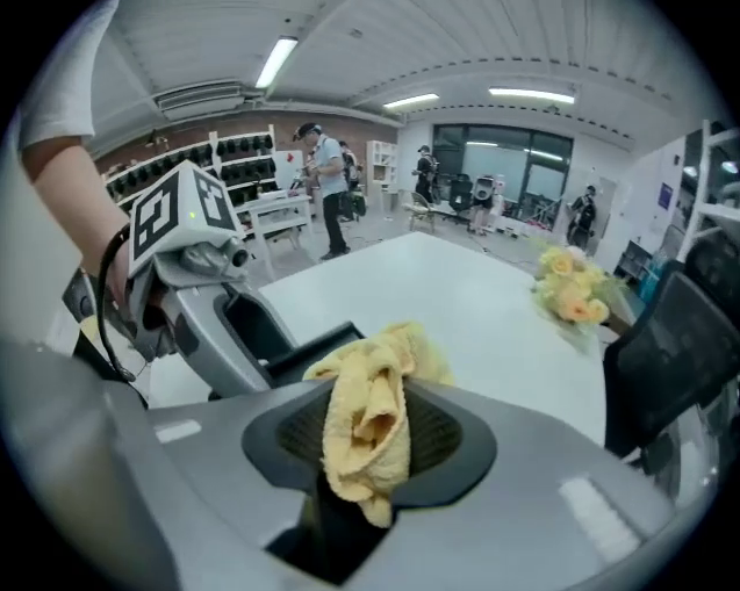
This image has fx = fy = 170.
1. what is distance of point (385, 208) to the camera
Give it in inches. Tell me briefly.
Somewhere near 167.3 inches.
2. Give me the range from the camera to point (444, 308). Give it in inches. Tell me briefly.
Looks like 11.5 inches.
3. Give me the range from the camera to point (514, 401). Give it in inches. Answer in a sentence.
Its depth is about 6.1 inches.
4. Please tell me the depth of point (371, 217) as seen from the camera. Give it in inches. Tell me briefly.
Estimated at 149.6 inches.
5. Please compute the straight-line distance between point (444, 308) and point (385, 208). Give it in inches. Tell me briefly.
Close to 180.8 inches.
